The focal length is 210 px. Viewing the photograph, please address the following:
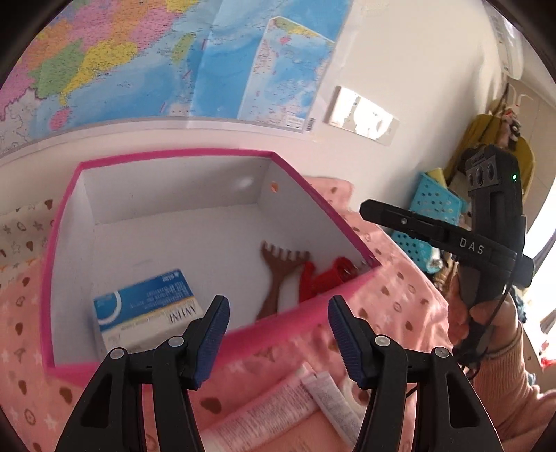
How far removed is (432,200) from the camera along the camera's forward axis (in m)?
0.67

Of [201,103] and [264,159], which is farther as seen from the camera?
[264,159]

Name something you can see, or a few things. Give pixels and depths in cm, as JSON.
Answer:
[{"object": "pink box", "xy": [277, 208], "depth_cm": 33.7}, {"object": "red clip", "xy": [327, 278], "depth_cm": 22.4}, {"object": "blue perforated basket", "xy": [431, 208], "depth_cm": 68.4}, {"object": "brown rake-shaped scratcher", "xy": [281, 268], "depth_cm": 28.7}, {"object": "blue-and-white carton", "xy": [146, 306], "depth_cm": 16.9}, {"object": "pink tube", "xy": [278, 407], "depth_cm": 14.8}]

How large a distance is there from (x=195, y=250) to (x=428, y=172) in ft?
2.79

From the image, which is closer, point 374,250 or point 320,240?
point 320,240

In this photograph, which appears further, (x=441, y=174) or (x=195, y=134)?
(x=441, y=174)

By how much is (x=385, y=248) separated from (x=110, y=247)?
500mm

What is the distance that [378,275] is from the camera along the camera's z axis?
1.157 ft

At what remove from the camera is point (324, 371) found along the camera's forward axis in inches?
7.91

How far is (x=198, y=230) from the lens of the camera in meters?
0.30

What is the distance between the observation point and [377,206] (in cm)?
16.4

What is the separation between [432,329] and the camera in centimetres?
28.2

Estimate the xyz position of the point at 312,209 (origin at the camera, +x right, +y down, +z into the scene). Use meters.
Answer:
(0.043, -0.045, 0.274)

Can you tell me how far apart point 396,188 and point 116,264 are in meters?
0.82

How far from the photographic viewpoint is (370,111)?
0.37 meters

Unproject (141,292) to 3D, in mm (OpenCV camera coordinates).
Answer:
(-136, 47, 176)

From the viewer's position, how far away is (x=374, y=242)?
16.90 inches

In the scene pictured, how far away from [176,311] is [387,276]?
0.35 metres
